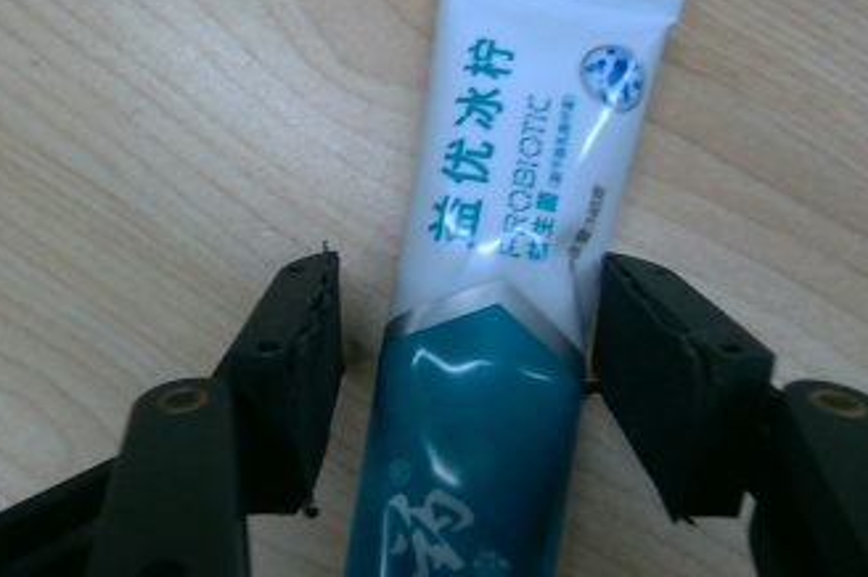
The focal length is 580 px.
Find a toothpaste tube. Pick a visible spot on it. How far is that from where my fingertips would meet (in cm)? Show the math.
Where the fingertips would meet: pixel (465, 292), depth: about 11.2 cm
Toothpaste tube: pixel (551, 35), depth: about 10.2 cm
Ahead = object depth - fingertip depth = 10.2 - 11.2 = -1.0 cm
Right of the fingertips: about 1.5 cm
Down from the fingertips: about -4.6 cm
Total distance = sqrt(ahead^2 + right^2 + down^2) = sqrt((-1.0)^2 + 1.5^2 + (-4.6)^2) = 4.9 cm
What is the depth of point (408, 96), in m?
0.115
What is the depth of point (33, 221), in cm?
11.2
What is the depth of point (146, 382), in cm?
10.8
